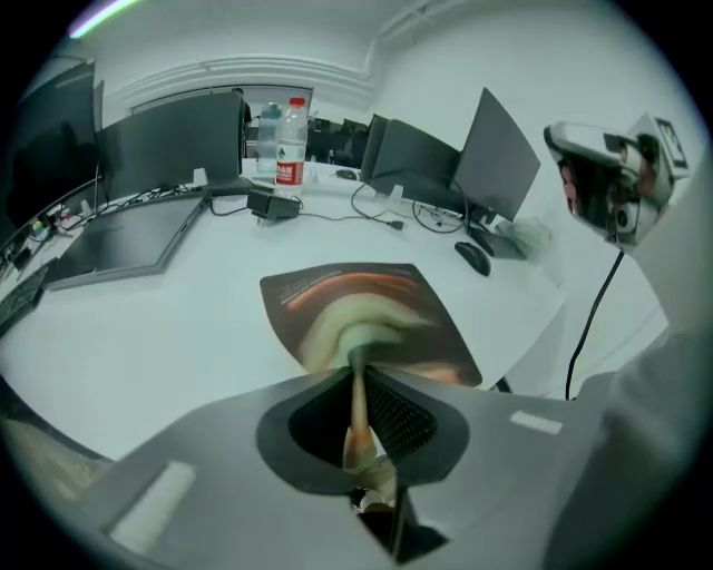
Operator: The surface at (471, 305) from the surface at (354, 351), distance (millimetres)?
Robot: 213mm
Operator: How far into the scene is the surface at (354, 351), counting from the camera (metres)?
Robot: 0.147m
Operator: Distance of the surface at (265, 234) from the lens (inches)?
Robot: 9.6in
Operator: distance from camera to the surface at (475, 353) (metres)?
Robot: 0.173m
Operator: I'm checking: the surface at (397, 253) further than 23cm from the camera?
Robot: yes
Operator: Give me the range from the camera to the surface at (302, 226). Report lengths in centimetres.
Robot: 28.1cm
